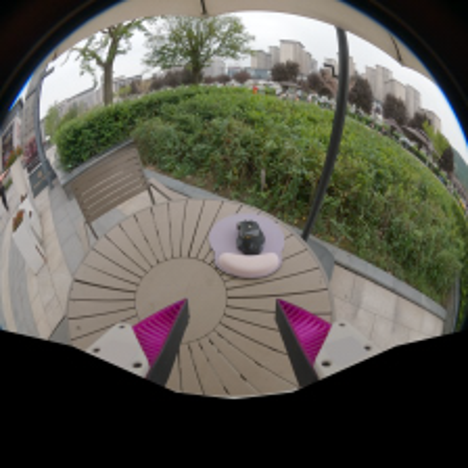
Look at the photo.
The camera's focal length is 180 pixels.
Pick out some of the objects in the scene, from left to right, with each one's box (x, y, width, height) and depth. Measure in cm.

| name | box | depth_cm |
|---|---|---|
| brown slatted chair | [71, 140, 88, 109] | 87.4 |
| purple mouse pad | [209, 213, 75, 65] | 48.3 |
| black camera | [236, 221, 29, 34] | 51.3 |

